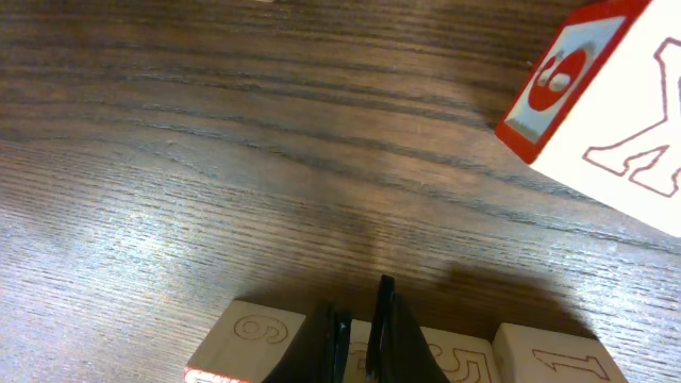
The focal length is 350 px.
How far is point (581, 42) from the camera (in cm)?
6.4
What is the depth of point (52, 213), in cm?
12.7
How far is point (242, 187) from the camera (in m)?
0.108
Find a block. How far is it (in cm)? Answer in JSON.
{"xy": [540, 355], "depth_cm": 9.8}
